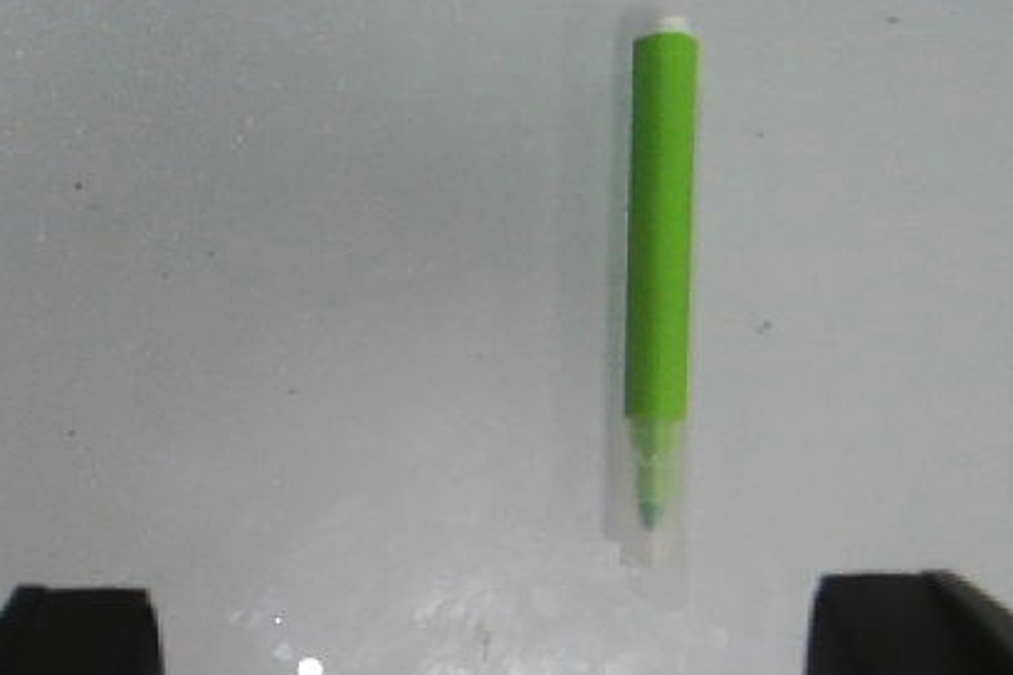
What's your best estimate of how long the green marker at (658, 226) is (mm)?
That's around 123mm.
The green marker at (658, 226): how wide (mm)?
Probably around 16mm.
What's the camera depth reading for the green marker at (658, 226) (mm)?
The green marker at (658, 226) sits about 288mm away.
